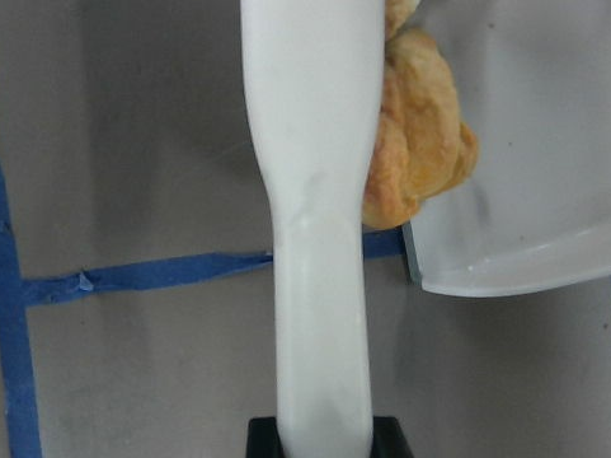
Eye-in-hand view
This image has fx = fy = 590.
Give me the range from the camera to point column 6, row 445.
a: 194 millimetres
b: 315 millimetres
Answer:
a
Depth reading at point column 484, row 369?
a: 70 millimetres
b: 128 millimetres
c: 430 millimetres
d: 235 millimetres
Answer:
d
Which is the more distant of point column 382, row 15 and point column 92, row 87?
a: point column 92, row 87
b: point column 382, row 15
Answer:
a
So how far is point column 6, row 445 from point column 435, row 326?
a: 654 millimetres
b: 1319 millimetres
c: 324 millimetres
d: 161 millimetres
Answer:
d
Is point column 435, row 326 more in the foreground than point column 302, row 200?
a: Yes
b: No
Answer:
b
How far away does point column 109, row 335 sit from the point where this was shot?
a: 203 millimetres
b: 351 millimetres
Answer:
a
